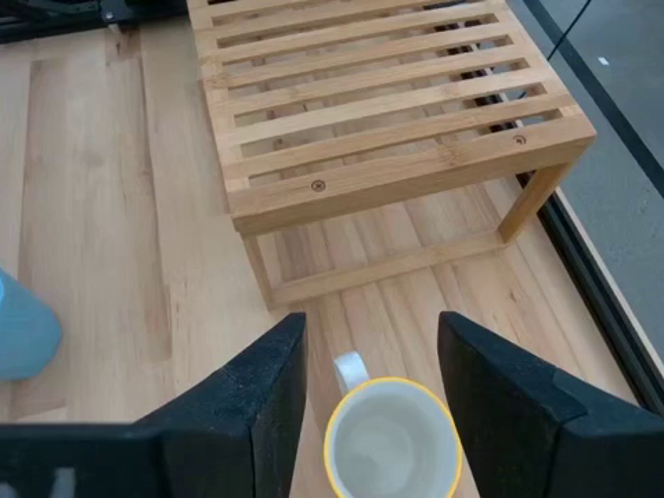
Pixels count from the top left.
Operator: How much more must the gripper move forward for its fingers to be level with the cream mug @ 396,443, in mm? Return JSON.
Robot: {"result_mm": 141}
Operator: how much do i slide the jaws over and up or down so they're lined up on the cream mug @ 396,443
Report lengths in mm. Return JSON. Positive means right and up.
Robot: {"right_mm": 29, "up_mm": -171}
